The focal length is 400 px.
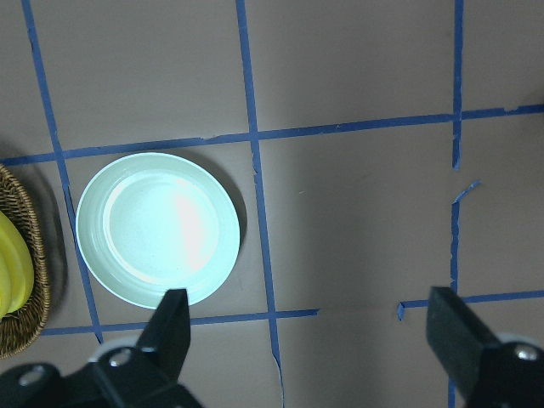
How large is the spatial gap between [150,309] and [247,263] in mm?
146

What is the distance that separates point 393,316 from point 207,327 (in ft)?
0.809

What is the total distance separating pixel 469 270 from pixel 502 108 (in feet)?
0.667

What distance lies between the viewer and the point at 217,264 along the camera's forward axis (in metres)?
0.495

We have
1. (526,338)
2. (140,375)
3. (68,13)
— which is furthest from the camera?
(526,338)

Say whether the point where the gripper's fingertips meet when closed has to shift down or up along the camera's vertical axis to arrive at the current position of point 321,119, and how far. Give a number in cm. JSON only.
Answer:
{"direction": "up", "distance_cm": 13.6}

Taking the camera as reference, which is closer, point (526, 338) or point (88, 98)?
point (88, 98)

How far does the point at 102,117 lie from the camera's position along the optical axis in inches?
18.53

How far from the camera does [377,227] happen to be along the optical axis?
497 millimetres

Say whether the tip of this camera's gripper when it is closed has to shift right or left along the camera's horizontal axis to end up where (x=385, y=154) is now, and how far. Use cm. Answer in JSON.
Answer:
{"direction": "right", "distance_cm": 11.6}

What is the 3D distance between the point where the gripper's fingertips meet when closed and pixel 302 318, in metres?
0.386

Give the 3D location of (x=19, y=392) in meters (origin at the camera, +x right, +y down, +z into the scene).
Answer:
(-0.057, 0.042, 0.087)

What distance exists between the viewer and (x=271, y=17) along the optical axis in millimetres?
442

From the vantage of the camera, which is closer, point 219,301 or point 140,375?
point 140,375

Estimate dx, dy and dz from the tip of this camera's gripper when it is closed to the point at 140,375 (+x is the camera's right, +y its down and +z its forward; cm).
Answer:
(-4.4, 0.2, -6.7)

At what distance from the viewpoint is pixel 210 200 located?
1.575 ft

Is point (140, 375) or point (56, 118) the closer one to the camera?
point (140, 375)

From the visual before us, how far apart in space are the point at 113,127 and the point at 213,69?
13.8cm

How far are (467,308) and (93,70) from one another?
0.469 meters

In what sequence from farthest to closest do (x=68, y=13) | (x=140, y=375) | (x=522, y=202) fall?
(x=522, y=202)
(x=68, y=13)
(x=140, y=375)

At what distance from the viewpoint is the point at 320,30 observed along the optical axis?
1.457ft

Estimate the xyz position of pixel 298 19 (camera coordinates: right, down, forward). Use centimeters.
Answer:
(2.2, -20.4, 44.2)

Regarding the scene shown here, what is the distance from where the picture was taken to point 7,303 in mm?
460

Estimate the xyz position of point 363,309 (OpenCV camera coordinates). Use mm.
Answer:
(111, 141, 523)

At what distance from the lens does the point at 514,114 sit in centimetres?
46.3

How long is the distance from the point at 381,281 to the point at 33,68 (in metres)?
0.492

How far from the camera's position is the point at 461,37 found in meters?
0.444
